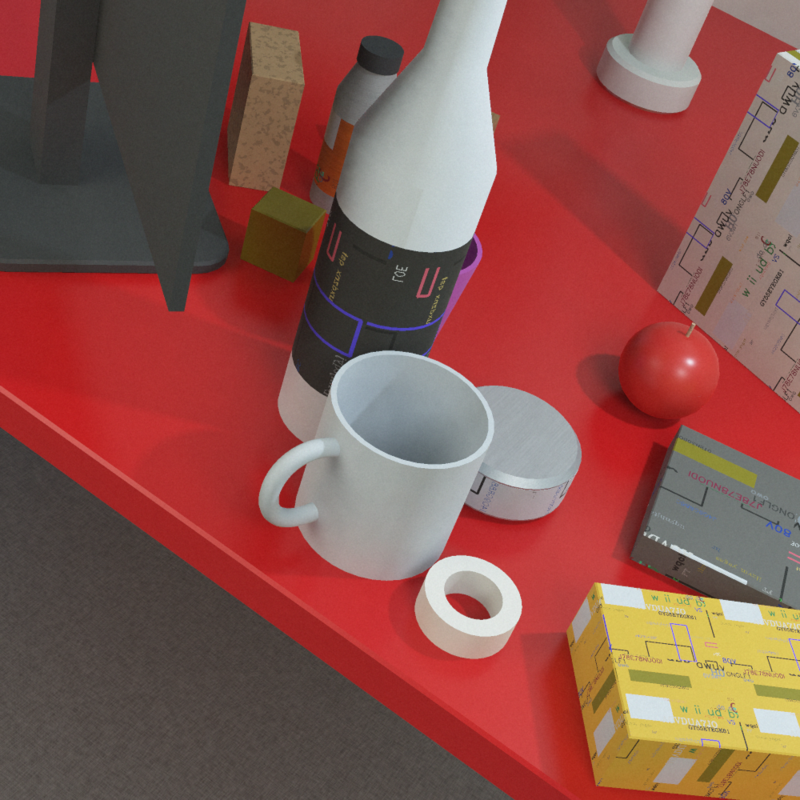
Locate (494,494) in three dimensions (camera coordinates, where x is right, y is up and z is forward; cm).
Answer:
(5.3, -5.3, 70.6)

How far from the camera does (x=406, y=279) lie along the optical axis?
64.2 cm

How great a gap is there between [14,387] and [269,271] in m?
0.204

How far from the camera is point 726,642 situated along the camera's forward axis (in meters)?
0.638

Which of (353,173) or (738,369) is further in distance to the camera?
(738,369)

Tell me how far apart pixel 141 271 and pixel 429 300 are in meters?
0.229

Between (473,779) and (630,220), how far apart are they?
0.800 meters

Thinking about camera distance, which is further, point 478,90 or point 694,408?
point 694,408

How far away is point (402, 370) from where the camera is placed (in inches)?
26.66

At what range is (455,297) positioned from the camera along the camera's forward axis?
76.1 cm

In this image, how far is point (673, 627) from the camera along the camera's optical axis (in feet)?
2.087

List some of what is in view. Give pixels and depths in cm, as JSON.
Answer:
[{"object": "box", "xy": [264, 107], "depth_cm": 86.1}]

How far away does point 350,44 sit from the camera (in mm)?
1117

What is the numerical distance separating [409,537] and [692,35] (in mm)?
703

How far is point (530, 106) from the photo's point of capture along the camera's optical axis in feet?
3.684

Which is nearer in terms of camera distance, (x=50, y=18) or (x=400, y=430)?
(x=400, y=430)

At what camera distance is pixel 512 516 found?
0.716 meters

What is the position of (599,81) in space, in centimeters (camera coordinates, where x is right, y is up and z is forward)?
(19.1, 30.6, 120.2)
